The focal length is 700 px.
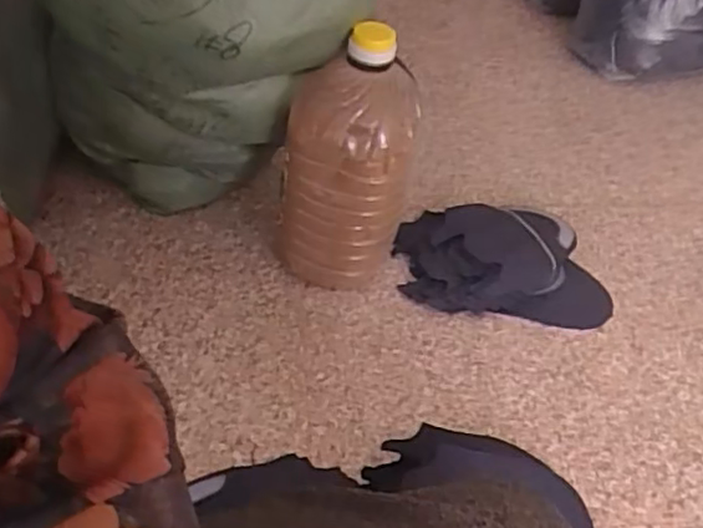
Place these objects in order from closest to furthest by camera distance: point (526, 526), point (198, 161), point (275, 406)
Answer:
point (526, 526), point (275, 406), point (198, 161)

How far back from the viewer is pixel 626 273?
111.8 centimetres

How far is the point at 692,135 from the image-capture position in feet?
4.28

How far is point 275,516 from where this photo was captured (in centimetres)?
44.6

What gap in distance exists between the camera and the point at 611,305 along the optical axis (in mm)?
1077

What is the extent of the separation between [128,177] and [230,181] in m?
0.17

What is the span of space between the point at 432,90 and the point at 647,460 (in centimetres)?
75.4

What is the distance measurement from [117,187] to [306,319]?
1.433 feet

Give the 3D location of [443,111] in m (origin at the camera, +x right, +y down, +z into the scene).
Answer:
(0.172, -0.286, 1.313)

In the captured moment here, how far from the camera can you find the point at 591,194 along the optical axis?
3.929ft

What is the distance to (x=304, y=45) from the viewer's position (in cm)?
81.3

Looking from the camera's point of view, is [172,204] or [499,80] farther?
[499,80]

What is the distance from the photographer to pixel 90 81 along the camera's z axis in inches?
41.90

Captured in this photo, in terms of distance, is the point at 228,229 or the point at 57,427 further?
the point at 228,229

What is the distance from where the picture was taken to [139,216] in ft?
3.88

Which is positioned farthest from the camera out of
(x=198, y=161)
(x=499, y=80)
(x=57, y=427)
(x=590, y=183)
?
(x=499, y=80)

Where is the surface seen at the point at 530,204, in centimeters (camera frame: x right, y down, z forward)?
(30.0, -9.9, 118.1)

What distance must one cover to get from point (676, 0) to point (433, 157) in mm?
509

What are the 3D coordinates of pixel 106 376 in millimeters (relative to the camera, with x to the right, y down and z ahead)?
(-117, 54, 329)

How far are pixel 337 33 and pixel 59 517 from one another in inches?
25.61

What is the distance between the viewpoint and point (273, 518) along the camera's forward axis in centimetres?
44.4

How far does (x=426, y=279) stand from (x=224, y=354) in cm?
32.5

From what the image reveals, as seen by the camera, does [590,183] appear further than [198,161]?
Yes
